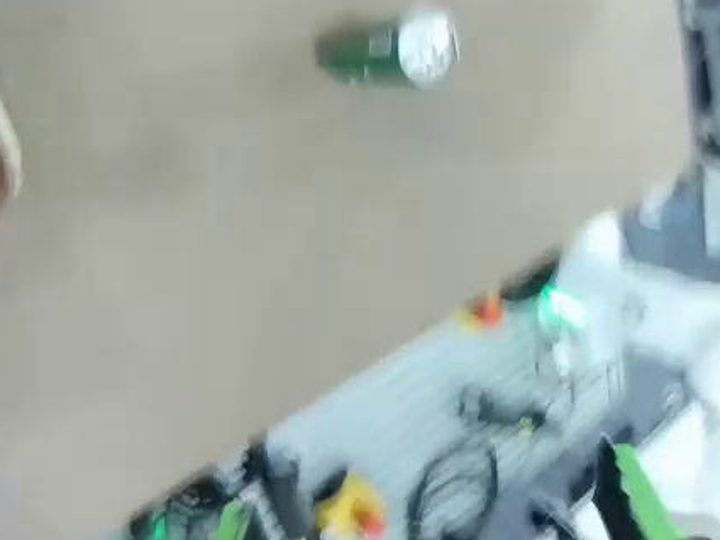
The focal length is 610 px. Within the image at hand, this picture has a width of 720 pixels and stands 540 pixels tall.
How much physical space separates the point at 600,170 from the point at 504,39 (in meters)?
0.233

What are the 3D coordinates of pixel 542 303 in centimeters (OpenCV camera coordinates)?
(28.3, 5.0, 92.1)

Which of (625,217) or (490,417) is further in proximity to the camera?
(625,217)

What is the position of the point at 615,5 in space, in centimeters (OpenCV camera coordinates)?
(31.0, -33.4, 66.9)

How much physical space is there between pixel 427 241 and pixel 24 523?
485 millimetres

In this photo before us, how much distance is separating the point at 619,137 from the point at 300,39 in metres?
0.451

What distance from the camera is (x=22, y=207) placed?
420mm

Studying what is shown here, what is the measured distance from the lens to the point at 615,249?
988 millimetres

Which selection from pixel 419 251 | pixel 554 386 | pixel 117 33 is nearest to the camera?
pixel 117 33

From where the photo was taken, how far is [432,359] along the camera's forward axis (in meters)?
0.868

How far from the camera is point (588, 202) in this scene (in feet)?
2.413

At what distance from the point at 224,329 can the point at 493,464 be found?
64.7 centimetres

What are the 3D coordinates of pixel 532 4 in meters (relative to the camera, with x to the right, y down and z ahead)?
(0.182, -0.291, 0.606)

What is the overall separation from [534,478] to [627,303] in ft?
1.420

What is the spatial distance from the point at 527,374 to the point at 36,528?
2.526 feet

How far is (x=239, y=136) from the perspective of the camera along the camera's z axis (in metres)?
0.495

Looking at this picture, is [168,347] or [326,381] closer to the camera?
[168,347]

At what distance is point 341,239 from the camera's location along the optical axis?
1.880 feet

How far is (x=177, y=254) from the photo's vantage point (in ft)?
1.624

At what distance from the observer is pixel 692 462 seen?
3.946 ft

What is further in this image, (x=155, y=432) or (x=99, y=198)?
(x=155, y=432)

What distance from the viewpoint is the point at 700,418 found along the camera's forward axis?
46.46 inches

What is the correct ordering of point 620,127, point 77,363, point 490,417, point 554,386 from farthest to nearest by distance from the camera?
point 554,386
point 490,417
point 620,127
point 77,363
